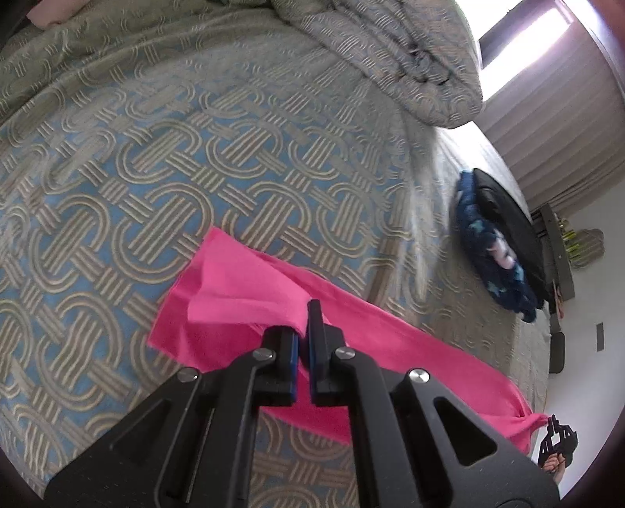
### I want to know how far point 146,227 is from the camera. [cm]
14.9

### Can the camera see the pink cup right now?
no

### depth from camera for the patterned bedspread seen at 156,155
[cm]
17.0

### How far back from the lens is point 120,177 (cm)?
14.9

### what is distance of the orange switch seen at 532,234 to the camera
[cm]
not in the image

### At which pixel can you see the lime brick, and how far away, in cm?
not visible

